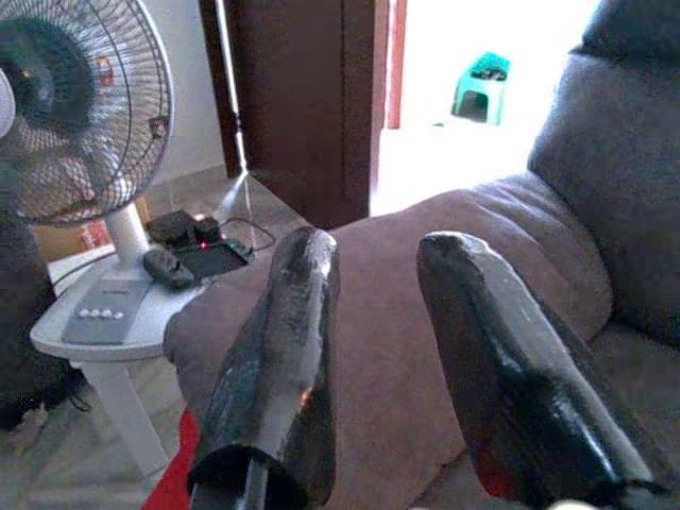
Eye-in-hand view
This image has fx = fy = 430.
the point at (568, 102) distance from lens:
0.611 m
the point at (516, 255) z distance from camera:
0.508 m
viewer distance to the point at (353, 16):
1.036 m
